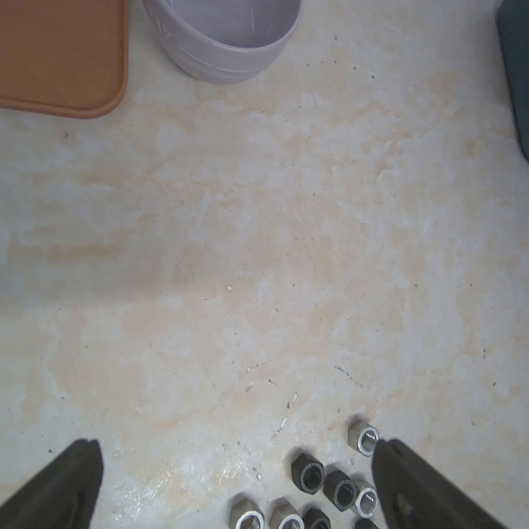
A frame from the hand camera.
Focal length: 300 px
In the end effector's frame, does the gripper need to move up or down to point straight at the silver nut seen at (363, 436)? down
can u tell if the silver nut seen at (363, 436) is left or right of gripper right
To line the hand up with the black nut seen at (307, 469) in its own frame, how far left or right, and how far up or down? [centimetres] right by 6.3, then down by 14.3
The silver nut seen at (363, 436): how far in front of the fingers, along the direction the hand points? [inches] 4.5
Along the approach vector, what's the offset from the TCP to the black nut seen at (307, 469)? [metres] 0.084
